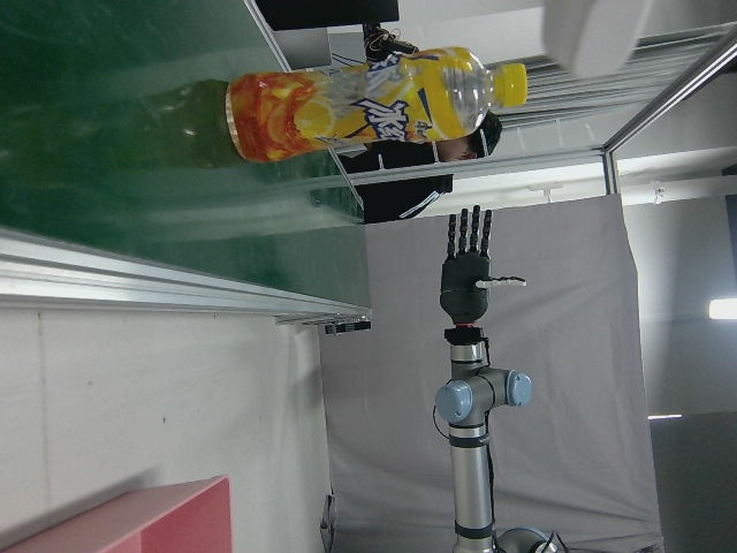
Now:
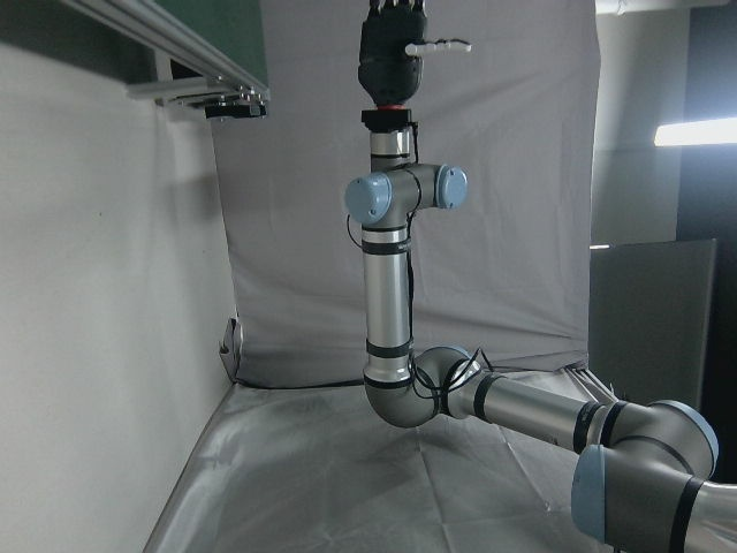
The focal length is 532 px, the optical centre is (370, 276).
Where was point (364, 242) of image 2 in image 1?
[451, 436]
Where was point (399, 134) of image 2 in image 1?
[473, 346]
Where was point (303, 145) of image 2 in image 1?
[391, 344]
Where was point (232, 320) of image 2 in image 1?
[328, 496]
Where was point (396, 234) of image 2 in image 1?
[477, 430]
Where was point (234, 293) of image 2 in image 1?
[330, 470]
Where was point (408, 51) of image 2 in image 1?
[478, 285]
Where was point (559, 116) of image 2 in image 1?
[606, 318]
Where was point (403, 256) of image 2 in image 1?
[483, 448]
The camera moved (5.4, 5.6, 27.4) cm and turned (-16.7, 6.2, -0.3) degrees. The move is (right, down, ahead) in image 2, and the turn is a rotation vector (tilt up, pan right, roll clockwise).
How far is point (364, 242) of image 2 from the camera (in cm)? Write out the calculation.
In image 1: (451, 436)
Lens distortion: small
Corrected for the turn = (451, 436) rotated by (16.7, -6.2, 0.3) degrees = (390, 276)
Shift in y = 276 - 242 = 34 px
Pixels from centre = 276 - 276 = 0 px
Depth = (focal length × move down - pixels from centre × move ahead) / shift = (532 × 5.6 - 0 × 27.4) / 34 = (2979.2 - 0) / 34 = 2979.2 / 34 = 87.6 cm
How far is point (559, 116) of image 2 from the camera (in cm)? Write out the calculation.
In image 1: (606, 318)
Lens distortion: small
Corrected for the turn = (606, 318) rotated by (16.7, -6.2, 0.3) degrees = (544, 164)
Shift in y = 164 - 116 = 48 px
Pixels from centre = 164 - 276 = -112 px
Depth = (focal length × move down - pixels from centre × move ahead) / shift = (532 × 5.6 - (-112) × 27.4) / 48 = (2979.2 - (-3068.8)) / 48 = 6048 / 48 = 126.0 cm
